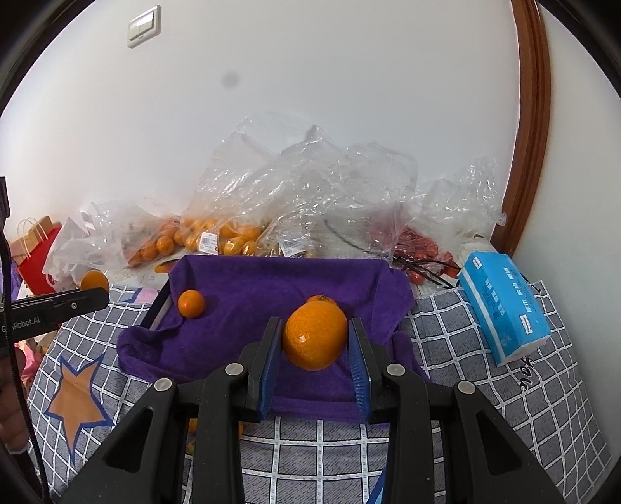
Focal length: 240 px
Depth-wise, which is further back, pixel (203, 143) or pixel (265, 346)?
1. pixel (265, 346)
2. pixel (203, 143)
2. pixel (203, 143)
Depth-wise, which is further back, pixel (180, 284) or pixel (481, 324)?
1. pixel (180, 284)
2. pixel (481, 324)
1. pixel (180, 284)
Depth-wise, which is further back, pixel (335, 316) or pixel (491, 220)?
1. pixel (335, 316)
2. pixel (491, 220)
2. pixel (491, 220)
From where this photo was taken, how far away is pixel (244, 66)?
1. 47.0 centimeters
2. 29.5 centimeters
2. 29.5 centimeters
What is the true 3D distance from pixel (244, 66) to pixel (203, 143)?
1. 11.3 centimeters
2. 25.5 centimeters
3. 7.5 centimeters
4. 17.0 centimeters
4. 17.0 centimeters
